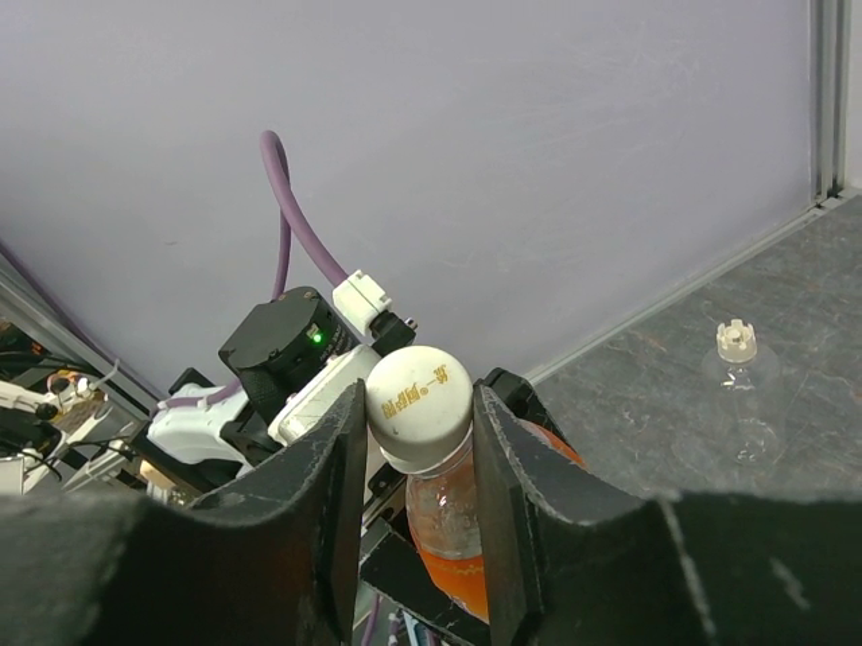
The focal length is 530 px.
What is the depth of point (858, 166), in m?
0.78
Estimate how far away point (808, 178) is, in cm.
82.7
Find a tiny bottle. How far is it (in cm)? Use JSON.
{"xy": [741, 369], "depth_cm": 49.8}
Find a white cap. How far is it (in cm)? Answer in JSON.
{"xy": [420, 386], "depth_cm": 13.9}
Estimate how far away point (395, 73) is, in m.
0.58
